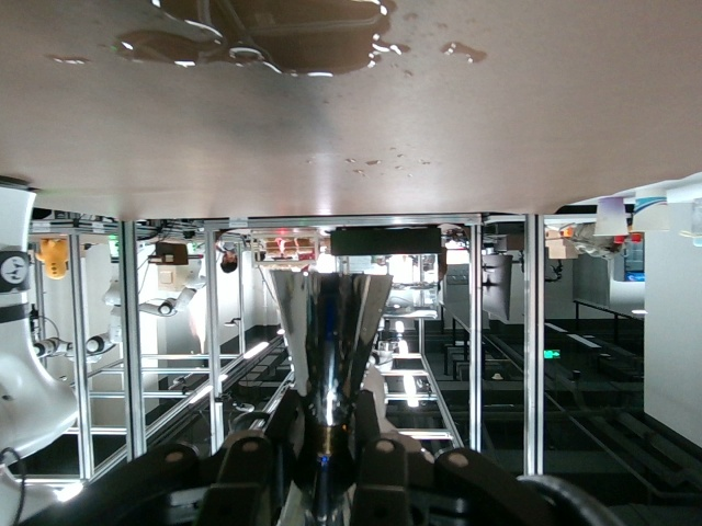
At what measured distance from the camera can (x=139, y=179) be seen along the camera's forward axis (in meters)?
0.559

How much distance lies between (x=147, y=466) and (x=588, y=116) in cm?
36.9

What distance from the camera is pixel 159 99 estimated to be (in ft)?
0.898

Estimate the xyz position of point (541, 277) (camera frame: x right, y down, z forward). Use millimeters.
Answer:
(505, 27, 1144)

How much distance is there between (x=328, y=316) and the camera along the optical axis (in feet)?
0.415

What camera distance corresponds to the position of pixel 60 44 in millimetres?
200

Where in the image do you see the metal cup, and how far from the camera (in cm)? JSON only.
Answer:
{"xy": [329, 352], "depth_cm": 12.6}

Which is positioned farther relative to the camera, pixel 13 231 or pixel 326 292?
pixel 13 231

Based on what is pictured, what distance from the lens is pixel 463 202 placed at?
37.21 inches

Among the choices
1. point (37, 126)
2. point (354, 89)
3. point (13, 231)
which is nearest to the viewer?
point (354, 89)

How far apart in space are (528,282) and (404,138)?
2.958 ft

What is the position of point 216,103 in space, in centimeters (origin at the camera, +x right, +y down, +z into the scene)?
(-9.3, -11.1, 28.6)

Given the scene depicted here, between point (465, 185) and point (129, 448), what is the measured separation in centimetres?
125.6

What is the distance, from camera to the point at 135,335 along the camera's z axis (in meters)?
1.265

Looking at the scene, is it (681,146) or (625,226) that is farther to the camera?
(625,226)

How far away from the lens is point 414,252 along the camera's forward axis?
1.837 m

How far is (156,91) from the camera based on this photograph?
0.856 ft

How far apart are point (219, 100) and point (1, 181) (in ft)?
1.497
